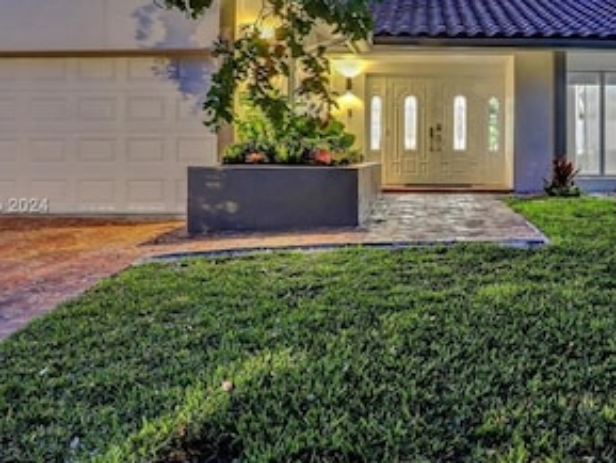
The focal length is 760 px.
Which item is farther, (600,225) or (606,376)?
(600,225)

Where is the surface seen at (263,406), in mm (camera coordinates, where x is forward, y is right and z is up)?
(3605, -186, -800)

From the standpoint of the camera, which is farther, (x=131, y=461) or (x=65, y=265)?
(x=65, y=265)

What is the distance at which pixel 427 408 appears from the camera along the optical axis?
3.42 metres

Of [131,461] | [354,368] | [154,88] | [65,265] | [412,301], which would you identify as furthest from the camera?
[154,88]

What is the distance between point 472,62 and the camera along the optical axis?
1646cm

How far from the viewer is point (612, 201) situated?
1249cm

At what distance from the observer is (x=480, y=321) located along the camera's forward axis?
4778 mm

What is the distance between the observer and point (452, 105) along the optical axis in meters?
16.8

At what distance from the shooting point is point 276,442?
320 cm

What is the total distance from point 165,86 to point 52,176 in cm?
234

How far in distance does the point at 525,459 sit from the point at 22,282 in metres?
5.70

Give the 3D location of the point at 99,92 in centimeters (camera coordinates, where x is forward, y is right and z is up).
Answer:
(1286, -322, 222)

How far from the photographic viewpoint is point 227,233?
32.4 ft

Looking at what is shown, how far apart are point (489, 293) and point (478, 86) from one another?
12012mm

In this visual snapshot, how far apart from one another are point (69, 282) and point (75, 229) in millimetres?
4115

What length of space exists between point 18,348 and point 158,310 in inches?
38.7

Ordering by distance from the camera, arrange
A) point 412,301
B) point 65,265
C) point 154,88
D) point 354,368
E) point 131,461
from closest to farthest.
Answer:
point 131,461, point 354,368, point 412,301, point 65,265, point 154,88

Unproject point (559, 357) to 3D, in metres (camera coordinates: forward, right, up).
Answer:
(3.94, 1.36, -0.69)

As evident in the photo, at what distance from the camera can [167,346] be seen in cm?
476

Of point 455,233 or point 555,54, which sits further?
point 555,54

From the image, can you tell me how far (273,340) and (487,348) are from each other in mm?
1303

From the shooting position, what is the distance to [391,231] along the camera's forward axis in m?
8.99
